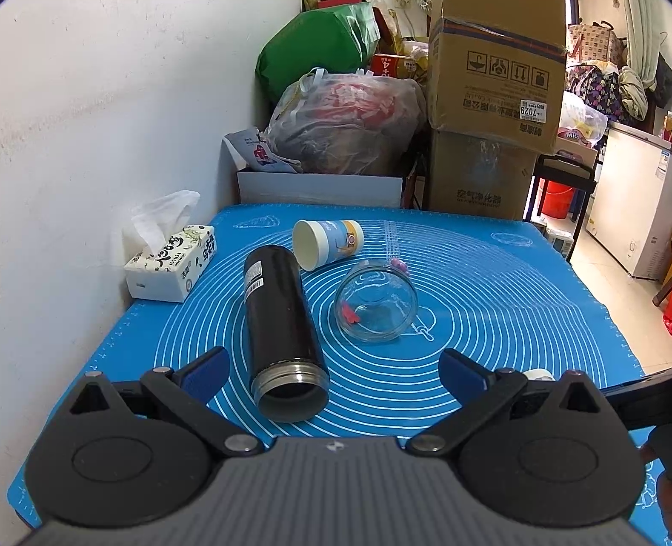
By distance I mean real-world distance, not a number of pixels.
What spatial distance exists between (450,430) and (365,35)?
3.182 ft

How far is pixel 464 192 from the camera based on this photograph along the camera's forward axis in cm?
65.7

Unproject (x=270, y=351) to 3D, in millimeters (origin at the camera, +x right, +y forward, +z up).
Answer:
(-50, 233, -59)

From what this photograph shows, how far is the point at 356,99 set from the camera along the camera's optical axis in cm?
61.9

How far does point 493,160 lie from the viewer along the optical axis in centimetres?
59.9

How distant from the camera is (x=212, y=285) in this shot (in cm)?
40.6

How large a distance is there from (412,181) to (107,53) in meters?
0.617

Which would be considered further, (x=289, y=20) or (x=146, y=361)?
(x=289, y=20)

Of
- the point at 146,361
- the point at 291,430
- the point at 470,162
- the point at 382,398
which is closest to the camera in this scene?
the point at 291,430

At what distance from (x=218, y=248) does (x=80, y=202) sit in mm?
249

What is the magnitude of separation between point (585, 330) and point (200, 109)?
28.43 inches

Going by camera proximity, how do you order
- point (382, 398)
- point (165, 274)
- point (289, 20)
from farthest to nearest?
1. point (289, 20)
2. point (165, 274)
3. point (382, 398)

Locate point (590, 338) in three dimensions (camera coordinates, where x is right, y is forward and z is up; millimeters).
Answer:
(330, 308, -84)

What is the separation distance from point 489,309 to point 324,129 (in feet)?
1.642

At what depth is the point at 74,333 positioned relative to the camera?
10.74 inches

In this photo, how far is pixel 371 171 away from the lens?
2.091ft

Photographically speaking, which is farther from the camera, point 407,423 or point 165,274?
point 165,274

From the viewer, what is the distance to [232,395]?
0.262 metres

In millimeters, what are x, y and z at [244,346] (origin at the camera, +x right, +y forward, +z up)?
(-95, 315, -76)

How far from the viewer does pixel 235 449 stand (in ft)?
0.187

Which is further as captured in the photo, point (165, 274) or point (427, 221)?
point (427, 221)

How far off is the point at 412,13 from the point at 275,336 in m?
1.905

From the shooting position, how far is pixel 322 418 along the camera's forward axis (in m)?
0.245
